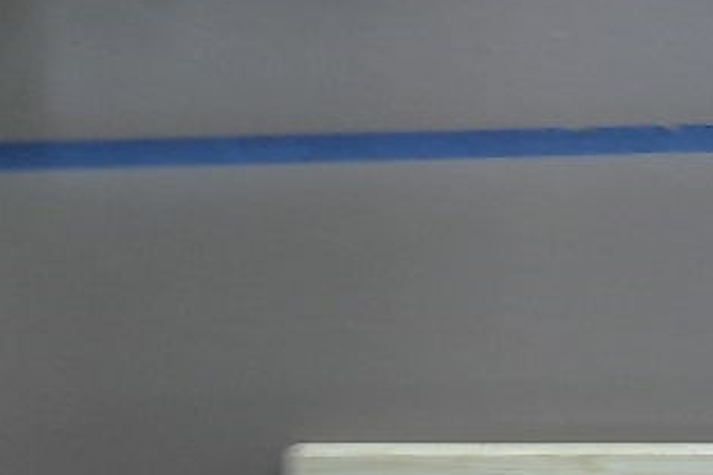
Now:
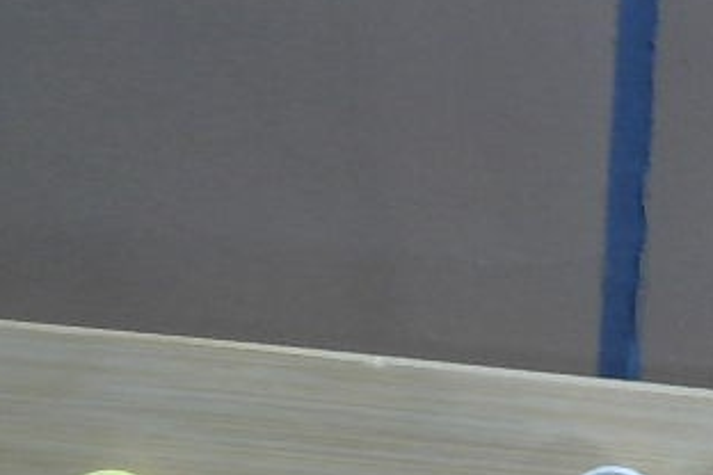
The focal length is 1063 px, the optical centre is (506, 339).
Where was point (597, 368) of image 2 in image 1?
out of view
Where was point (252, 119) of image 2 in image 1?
out of view
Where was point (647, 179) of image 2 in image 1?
out of view
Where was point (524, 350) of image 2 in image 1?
out of view
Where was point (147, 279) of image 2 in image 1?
out of view
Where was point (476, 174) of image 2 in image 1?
out of view
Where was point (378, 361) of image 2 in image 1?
out of view
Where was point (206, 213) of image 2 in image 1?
out of view
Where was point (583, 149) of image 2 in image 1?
out of view
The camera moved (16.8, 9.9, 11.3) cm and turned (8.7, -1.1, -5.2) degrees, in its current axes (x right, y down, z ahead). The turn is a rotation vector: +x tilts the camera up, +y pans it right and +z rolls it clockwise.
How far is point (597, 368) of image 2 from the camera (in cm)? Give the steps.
Same point in image 1: out of view, so can't triangulate
Depth ≈ 24.1 cm
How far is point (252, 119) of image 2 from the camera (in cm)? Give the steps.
Same point in image 1: out of view, so can't triangulate
Depth ≈ 24.9 cm
